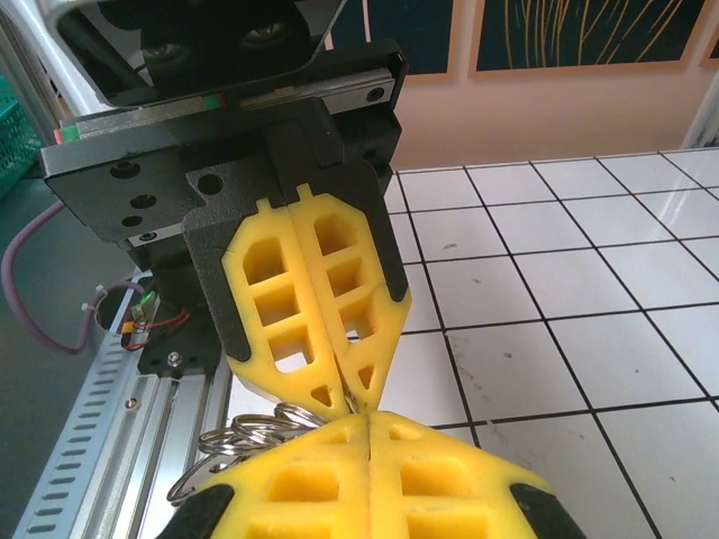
Work out how far pixel x=358, y=428 is from the camera's viewpoint. Tell me briefly.

8.1 cm.

What's the range from the camera to pixel x=716, y=220? Tell me briefly.

Close to 53.7 cm.

Quick sanity check: pixel x=666, y=394 more than 15 cm out from the camera? Return a boolean.

true

I'd like the distance from the camera to pixel x=292, y=106. Tell me briefly.

About 11.5 cm from the camera.

For my depth test, please say which of pixel x=445, y=478 and pixel x=666, y=45 is the farther object. Answer in a sentence.

I'd go with pixel x=666, y=45.

